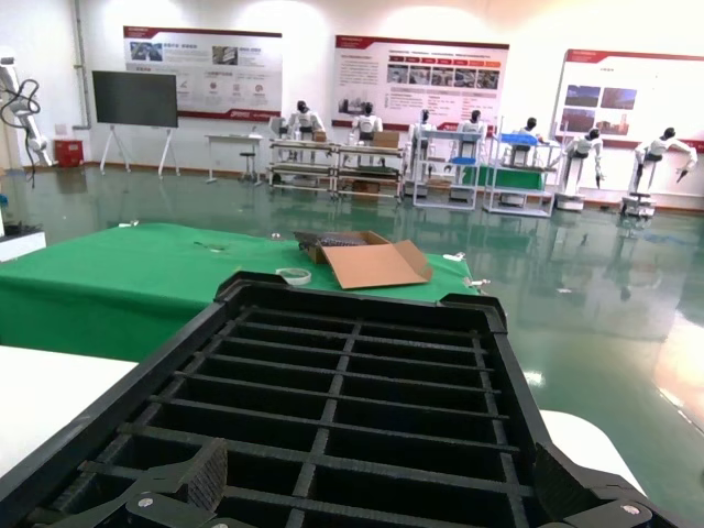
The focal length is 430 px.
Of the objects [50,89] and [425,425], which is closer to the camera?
[425,425]

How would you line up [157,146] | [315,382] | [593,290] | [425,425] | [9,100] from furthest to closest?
[157,146] > [593,290] > [9,100] > [315,382] > [425,425]

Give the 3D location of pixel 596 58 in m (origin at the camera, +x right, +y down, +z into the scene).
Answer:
(3.386, -2.906, 5.954)

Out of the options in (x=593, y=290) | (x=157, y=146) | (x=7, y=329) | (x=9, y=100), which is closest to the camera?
(x=7, y=329)

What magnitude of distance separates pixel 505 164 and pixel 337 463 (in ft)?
20.803

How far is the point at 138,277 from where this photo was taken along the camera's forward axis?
3.403 feet

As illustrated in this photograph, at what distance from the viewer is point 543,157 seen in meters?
6.158

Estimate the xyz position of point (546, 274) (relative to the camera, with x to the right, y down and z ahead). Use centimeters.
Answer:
(183.3, 7.3, 410.5)

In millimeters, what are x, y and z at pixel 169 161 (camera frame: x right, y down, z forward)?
(-3108, -1782, 7233)

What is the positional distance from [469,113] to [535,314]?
421.7 centimetres

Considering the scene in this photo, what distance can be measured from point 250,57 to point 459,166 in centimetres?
369.7

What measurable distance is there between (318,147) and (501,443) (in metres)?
6.569

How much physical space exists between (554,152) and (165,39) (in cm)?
619.6

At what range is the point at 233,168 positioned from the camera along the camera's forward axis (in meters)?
7.258

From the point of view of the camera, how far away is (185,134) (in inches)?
279.80

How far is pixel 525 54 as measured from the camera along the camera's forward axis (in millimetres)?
6152

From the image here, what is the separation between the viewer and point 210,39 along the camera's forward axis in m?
6.716

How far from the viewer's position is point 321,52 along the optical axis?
21.713ft

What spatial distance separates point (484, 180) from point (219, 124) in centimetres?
432.8

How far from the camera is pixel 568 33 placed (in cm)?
600.4

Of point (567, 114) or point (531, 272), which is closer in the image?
point (531, 272)

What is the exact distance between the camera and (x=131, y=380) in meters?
0.349

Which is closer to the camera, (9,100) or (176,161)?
(9,100)
